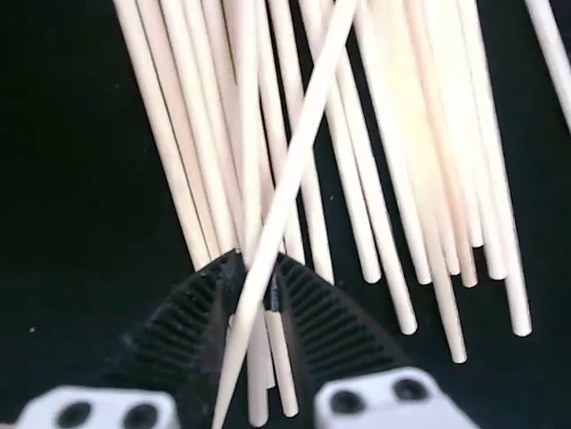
Q1. Give the 3D distance separating the others at (x=401, y=134) and the surface at (x=479, y=239). Report lengths in meters. Digits only.
A1. 0.049

Q2. What depth does the camera see the surface at (x=17, y=374) at in meters? Digits only.
A2. 0.135

Q3. does the others at (x=401, y=134) exceed 0.3m in distance from the camera
A3. No

Q4. Pick the farther one: the surface at (x=70, y=393) or the surface at (x=531, y=180).
A4. surface at (x=531, y=180)

Q5. Estimate depth: the surface at (x=479, y=239). Report lengths in meters. Digits only.
A5. 0.147

Q6. The surface at (x=359, y=101) to the surface at (x=186, y=95), how far in meters? Digits only.
A6. 0.055

Q7. What's the z-distance of the surface at (x=186, y=95) from the camera in meters? Digits only.
A7. 0.124

Q8. Under 0.062m from the camera, the surface at (x=319, y=56)?
A8. No

